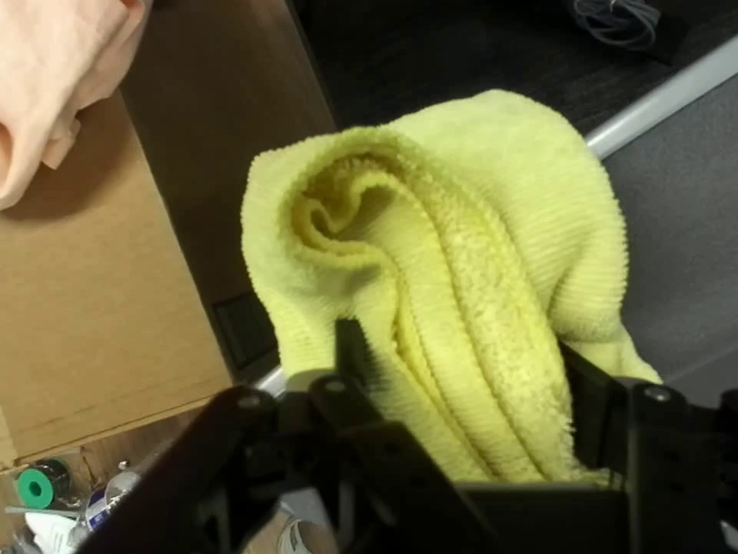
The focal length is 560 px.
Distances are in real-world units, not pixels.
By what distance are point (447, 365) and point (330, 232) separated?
4.5 centimetres

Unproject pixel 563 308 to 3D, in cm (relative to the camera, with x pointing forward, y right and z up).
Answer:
(14.9, 5.0, -0.8)

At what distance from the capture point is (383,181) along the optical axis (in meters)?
0.14

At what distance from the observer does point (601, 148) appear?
0.16 m

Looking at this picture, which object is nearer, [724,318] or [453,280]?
[453,280]

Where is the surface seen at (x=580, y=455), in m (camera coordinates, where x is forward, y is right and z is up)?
(0.134, 0.049, -0.042)

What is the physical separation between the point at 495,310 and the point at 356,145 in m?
0.05

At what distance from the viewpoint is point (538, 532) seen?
0.09 meters

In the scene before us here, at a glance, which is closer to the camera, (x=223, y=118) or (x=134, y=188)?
(x=134, y=188)

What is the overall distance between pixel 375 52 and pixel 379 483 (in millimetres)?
1242

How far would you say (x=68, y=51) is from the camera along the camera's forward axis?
0.801 feet

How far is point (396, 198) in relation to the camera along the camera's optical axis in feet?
0.47

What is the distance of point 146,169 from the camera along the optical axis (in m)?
0.28

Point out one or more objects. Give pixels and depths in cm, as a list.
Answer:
- box (85,308): 30.2 cm

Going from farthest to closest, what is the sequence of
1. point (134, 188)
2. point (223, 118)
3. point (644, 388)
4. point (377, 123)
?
point (377, 123) > point (223, 118) > point (134, 188) > point (644, 388)

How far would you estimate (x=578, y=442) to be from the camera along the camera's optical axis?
0.441 feet

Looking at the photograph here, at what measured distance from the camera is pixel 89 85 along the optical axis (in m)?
0.26

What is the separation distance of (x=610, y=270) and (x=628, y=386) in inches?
1.25
